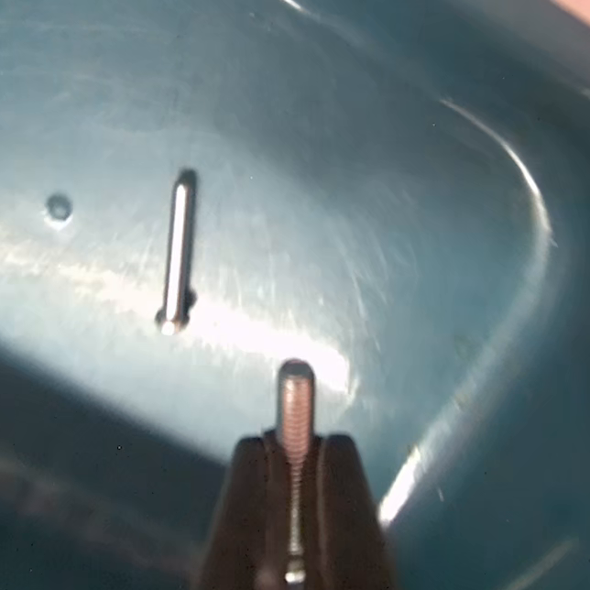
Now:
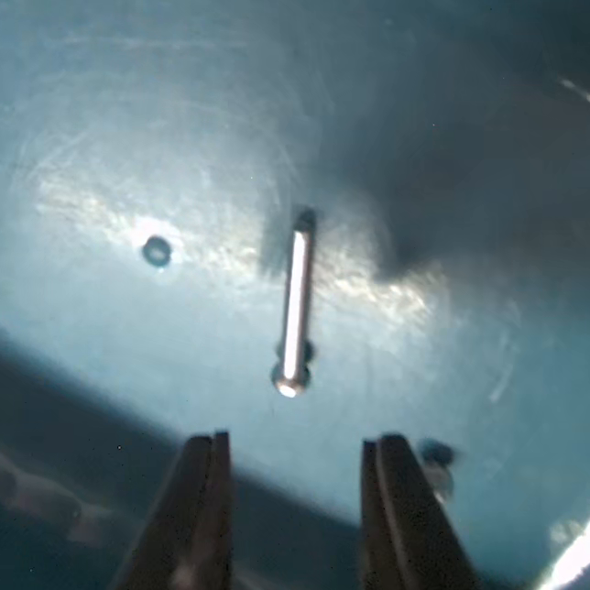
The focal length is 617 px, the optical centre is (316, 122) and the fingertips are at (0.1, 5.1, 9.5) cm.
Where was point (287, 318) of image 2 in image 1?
[169, 268]
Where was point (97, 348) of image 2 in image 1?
[0, 299]
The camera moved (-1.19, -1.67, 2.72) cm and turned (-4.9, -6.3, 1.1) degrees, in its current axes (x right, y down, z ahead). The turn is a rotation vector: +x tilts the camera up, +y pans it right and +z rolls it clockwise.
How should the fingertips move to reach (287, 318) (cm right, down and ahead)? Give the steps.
Match in image 1: (169, 268)
Lens distortion: small
Without the rotation = (169, 268) rotated by (4.9, 6.3, -1.1) degrees = (243, 213)
Parallax in y = 213 − 318 = -105 px
Pixels from centre = 213 − 122 = 91 px
Depth = (focal length × move down − pixels from centre × move ahead) / parallax = (617 × (-1.67) − 91 × 2.72) / (-105) = (-1030.39 − 247.52) / (-105) = -1277.91 / (-105) = 12.2 cm
Right of the camera ≈ -0.6 cm
Down from the camera ≈ 3.6 cm
From the fingertips = (right, down, depth) − fingertips = (-0.6, 3.6, 12.2) − (0.1, 5.1, 9.5) = (-0.7, -1.5, 2.7) cm
Between the fingers? no
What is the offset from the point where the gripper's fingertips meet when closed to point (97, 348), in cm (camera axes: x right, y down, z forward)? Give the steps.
Match in image 1: (0, 299)
Lens distortion: small
Without the rotation = (0, 299) rotated by (4.9, 6.3, -1.1) degrees = (89, 241)
Parallax in y = 241 − 348 = -107 px
Pixels from centre = 241 − 122 = 119 px
Depth = (focal length × move down − pixels from centre × move ahead) / parallax = (617 × (-1.67) − 119 × 2.72) / (-107) = (-1030.39 − 323.68) / (-107) = -1354.07 / (-107) = 12.7 cm
Right of the camera ≈ -4.5 cm
Down from the camera ≈ 4.3 cm
From the fingertips = (right, down, depth) − fingertips = (-4.5, 4.3, 12.7) − (0.1, 5.1, 9.5) = (-4.6, -0.8, 3.2) cm
Between the fingers? no
